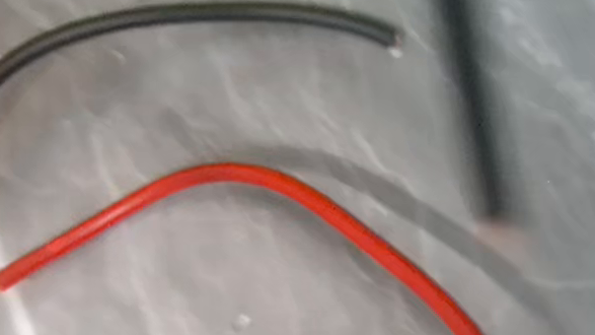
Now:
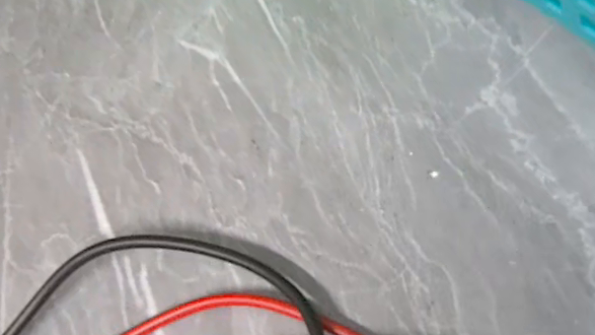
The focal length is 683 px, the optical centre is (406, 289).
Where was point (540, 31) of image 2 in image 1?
out of view
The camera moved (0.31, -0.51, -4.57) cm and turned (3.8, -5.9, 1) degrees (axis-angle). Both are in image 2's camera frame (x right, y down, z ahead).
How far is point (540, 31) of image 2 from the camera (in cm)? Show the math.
In image 1: out of view, so can't triangulate
Depth ≈ 17.5 cm
